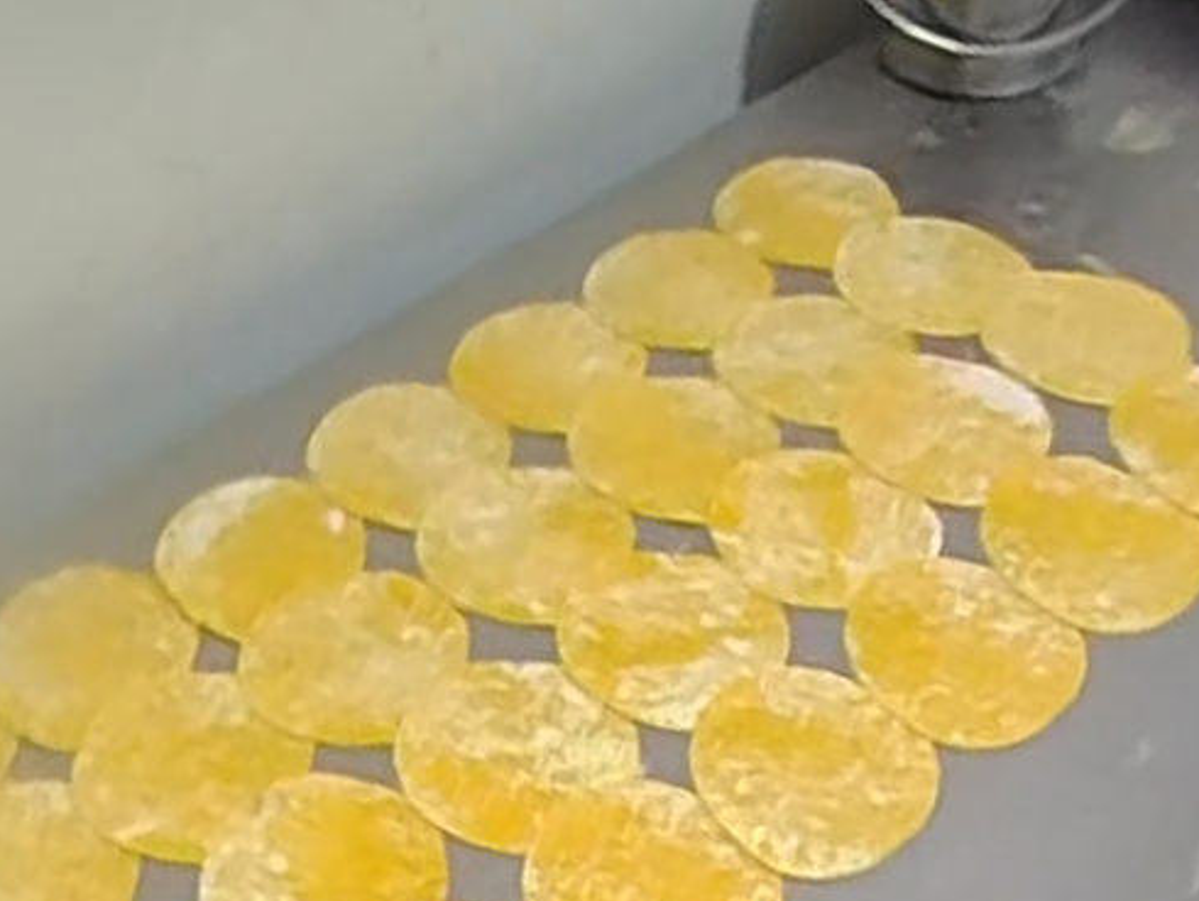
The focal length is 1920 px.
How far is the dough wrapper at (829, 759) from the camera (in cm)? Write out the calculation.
Opposite edges: (714, 695), (903, 847)
Real size ≈ 8.4 cm
Size in pixels = √((903 - 714)² + (847 - 695)²) = 243 px
Distance from the camera = focal length × real size / size in pixels = 1920 × 8.4 / 243 = 66.4 cm
